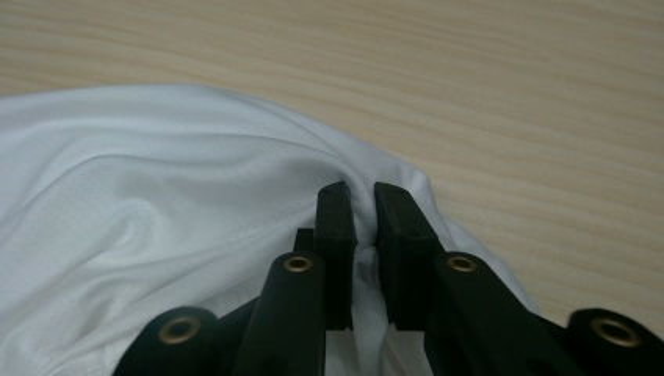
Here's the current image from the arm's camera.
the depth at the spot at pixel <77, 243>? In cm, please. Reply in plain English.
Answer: The distance from the camera to the spot at pixel <77, 243> comes out to 12.8 cm.
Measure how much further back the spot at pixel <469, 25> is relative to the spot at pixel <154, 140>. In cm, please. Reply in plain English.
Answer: Compared with the spot at pixel <154, 140>, the spot at pixel <469, 25> is farther from the lens by 4.3 cm.
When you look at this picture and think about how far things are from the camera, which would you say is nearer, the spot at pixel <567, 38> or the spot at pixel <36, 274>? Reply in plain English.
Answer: Looking at the spot at pixel <567, 38> and the spot at pixel <36, 274>, what sits nearer the lens is the spot at pixel <36, 274>.
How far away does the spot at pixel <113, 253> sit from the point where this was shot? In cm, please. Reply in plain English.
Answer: The z-distance from the camera to the spot at pixel <113, 253> is 12.9 cm.
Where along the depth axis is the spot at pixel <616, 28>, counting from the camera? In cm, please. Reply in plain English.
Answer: From the viewpoint of this photo, the spot at pixel <616, 28> is 19.7 cm away.
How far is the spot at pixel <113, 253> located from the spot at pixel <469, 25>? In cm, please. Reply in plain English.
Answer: Taking depth into account, the spot at pixel <113, 253> and the spot at pixel <469, 25> are 21.5 cm apart.
